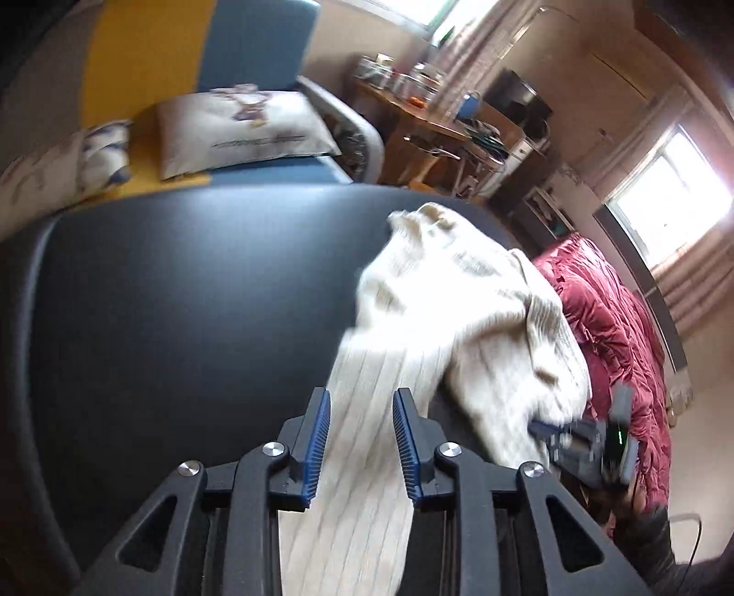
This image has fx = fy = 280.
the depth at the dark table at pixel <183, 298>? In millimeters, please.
216 millimeters

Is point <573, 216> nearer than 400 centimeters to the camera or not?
yes

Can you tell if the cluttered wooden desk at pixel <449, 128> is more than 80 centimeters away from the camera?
yes

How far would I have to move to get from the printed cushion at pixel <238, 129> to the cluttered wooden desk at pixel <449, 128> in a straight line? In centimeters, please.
92 centimeters

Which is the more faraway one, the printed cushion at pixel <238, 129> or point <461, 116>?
point <461, 116>

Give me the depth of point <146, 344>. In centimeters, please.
18 centimeters

